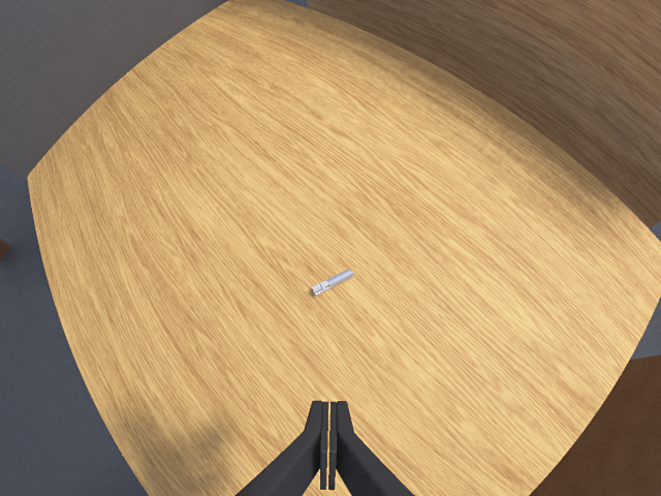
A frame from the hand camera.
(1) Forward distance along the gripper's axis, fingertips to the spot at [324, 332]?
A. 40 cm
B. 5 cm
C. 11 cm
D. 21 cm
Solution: D.
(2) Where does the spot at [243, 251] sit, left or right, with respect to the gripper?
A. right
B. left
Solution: B.
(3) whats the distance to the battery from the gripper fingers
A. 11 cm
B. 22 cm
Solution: B.
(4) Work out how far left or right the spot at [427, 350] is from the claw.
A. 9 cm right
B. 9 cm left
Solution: A.
